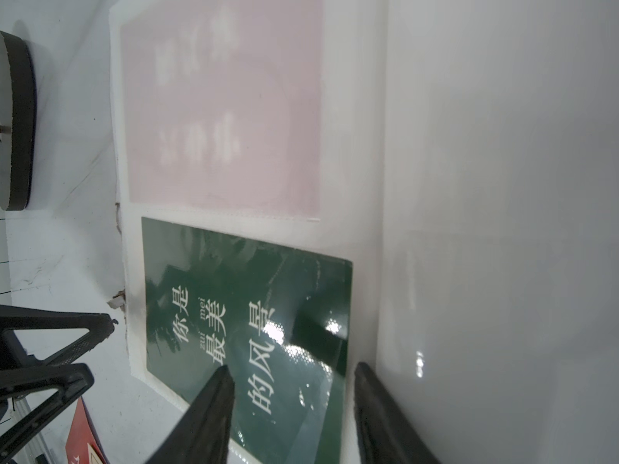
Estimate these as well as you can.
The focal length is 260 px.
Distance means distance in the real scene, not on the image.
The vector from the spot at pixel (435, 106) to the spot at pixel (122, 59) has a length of 8 inches.
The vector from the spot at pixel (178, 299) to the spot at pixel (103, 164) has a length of 6 inches.
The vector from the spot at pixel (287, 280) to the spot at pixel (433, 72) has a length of 3 inches.
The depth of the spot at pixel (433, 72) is 3 inches.
